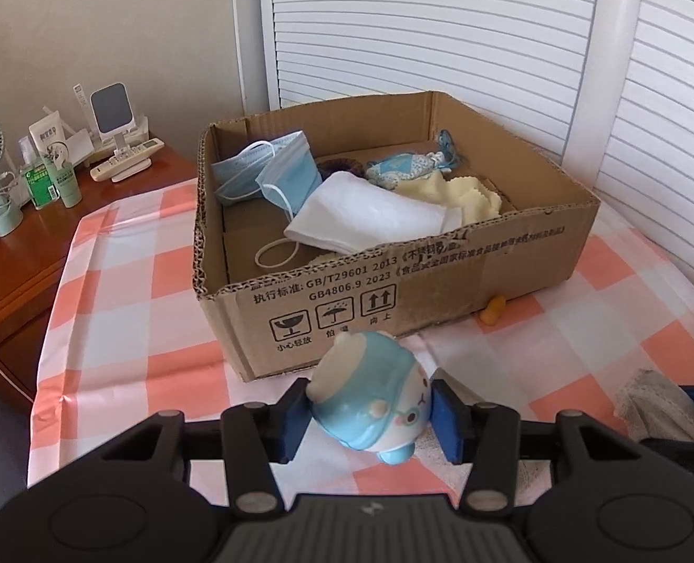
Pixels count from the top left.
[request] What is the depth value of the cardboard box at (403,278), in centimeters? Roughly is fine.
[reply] Around 20 cm.
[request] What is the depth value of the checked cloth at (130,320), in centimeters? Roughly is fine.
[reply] Around 26 cm.
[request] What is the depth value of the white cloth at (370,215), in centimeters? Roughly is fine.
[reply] Around 28 cm.
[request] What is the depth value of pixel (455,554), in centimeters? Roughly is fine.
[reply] Around 4 cm.
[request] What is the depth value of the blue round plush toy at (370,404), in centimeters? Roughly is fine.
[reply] Around 12 cm.
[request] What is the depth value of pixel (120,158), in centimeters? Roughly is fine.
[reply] Around 55 cm.
